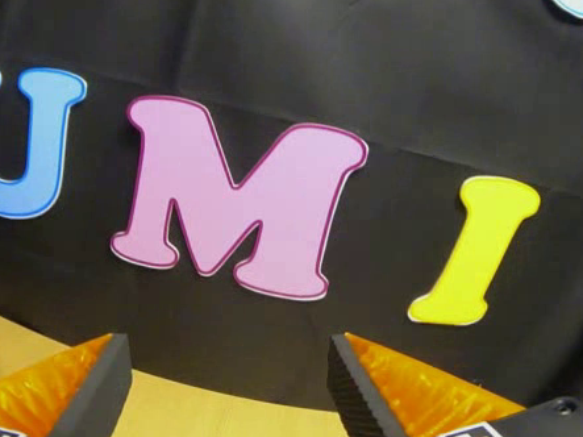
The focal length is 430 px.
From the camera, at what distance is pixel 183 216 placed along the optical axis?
61.2cm

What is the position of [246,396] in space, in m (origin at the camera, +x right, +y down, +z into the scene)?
(-0.072, 0.395, 0.749)

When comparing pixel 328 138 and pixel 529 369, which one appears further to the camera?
pixel 529 369

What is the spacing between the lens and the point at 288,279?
646 mm

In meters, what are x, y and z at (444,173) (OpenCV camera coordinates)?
(0.232, -0.070, 0.605)

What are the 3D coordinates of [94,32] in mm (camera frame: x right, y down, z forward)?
(-303, -324, 541)

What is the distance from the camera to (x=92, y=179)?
60.6 cm

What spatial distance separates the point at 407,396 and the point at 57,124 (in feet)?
2.13

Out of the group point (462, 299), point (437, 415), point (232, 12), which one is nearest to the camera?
point (437, 415)

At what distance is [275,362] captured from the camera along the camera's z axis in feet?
2.34

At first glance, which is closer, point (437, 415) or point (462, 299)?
point (437, 415)

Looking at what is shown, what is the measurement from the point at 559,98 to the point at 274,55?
48.2 cm

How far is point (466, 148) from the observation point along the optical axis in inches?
23.42

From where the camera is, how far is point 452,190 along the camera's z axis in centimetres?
61.3

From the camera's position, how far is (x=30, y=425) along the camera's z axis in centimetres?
7.7

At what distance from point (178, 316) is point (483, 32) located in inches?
28.36

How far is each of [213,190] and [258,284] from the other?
7.21 inches

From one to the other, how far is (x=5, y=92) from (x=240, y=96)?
407mm

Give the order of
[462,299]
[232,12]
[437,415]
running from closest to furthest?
[437,415], [232,12], [462,299]

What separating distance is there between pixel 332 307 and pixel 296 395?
9.25 inches

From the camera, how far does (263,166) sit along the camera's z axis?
590 mm

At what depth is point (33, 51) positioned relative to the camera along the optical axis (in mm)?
543
